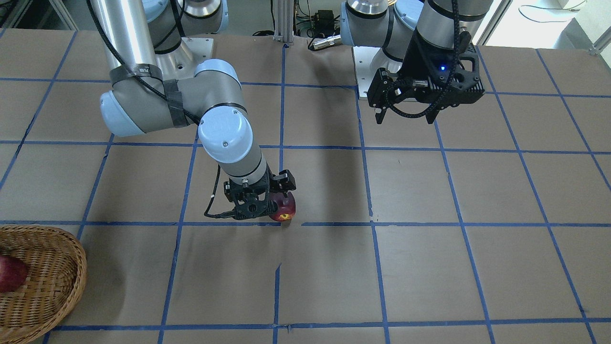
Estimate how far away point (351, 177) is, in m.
0.932
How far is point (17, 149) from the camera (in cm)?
92.2
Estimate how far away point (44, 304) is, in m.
0.718
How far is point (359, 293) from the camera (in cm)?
77.6
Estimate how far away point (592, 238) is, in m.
0.870
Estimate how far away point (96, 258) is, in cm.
78.9
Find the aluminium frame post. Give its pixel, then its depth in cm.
(283, 9), 109.0 cm
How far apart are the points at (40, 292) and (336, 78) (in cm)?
97.0
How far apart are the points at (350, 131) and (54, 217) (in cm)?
82.2
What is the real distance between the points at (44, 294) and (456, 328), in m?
0.913
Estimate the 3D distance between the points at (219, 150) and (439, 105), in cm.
36.0
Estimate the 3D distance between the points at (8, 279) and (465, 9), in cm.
95.2
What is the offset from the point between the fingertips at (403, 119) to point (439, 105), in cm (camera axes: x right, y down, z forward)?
4.7, -1.6, -4.3
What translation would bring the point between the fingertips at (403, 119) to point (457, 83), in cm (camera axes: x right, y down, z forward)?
1.4, -1.5, -18.0
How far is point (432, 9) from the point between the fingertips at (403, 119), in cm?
21.3
